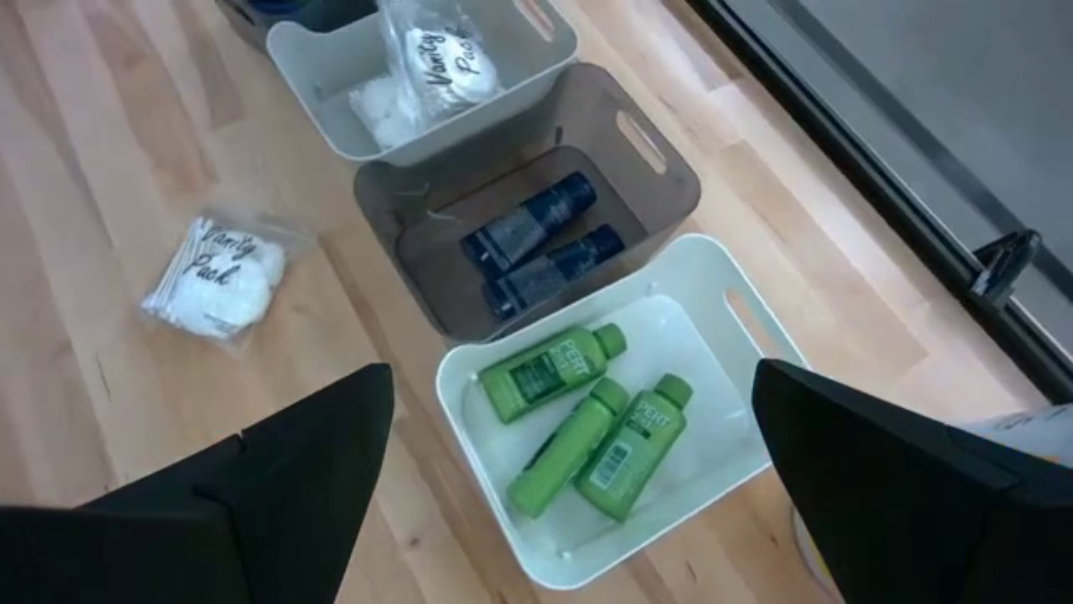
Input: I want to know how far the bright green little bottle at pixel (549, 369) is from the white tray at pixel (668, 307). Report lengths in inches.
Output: 4.3 in
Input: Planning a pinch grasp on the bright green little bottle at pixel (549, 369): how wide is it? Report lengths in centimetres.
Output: 3.4 cm
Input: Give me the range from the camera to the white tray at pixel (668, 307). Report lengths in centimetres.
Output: 40.5 cm
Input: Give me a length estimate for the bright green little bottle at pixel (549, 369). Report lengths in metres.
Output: 0.099 m
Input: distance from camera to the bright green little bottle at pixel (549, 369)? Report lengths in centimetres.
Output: 35.6 cm
